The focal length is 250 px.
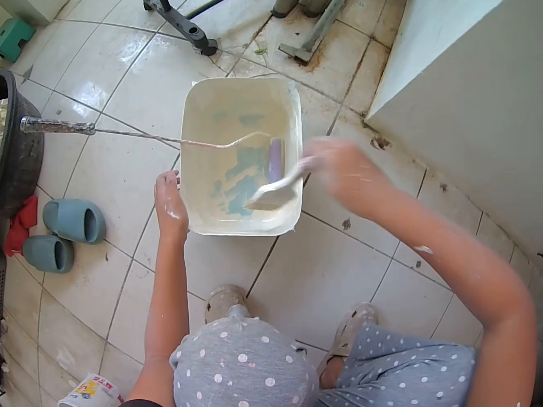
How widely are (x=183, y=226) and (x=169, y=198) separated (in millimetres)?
53

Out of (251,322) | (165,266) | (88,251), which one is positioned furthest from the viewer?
(88,251)

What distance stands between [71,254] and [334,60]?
944 mm

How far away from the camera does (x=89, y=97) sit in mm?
583

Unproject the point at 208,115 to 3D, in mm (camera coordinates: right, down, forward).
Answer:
(-147, -208, 554)

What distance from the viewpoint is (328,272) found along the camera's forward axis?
0.591 m

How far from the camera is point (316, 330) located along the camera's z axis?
587 millimetres

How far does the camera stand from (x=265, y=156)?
23.18 inches

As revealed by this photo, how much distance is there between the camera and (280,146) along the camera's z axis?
1.854ft

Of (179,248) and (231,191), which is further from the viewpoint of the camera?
(231,191)

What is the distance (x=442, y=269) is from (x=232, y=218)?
18.11 inches

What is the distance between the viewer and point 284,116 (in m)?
0.549

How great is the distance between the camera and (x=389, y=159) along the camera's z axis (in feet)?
2.001

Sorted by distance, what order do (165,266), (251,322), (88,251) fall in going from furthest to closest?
1. (88,251)
2. (165,266)
3. (251,322)

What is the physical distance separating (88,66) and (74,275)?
69.5 cm

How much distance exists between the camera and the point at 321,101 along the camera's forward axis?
1.988ft

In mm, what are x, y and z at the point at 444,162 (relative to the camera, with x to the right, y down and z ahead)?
(513, -124, 607)

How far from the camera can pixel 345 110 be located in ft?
2.001

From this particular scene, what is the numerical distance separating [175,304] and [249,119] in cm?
43.1

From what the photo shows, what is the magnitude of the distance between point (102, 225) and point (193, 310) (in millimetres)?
329

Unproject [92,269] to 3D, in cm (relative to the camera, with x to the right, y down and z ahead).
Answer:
(-50.8, 18.7, 56.0)
